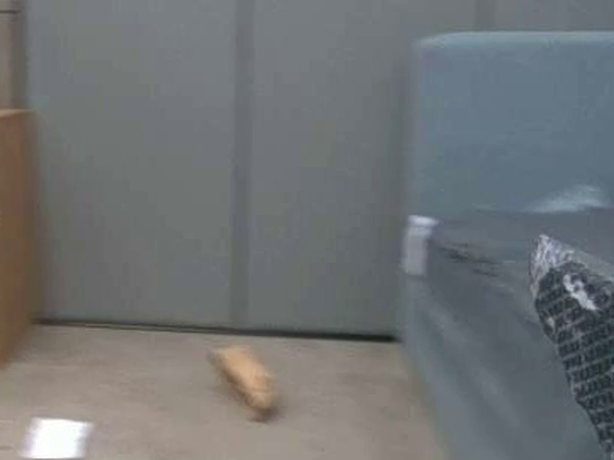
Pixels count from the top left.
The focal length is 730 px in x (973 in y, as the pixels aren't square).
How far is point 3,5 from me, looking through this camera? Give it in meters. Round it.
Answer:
The distance from the camera to point 3,5 is 1.50 meters.
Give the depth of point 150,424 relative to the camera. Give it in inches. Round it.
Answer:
Seen from the camera, point 150,424 lies at a depth of 46 inches.
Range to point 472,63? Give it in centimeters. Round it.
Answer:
From where the picture was taken, point 472,63 is about 135 centimeters away.
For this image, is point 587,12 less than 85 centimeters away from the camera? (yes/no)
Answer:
no
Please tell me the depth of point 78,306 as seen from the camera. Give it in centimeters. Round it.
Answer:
The range from the camera to point 78,306 is 160 centimeters.
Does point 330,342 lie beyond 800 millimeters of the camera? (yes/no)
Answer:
yes
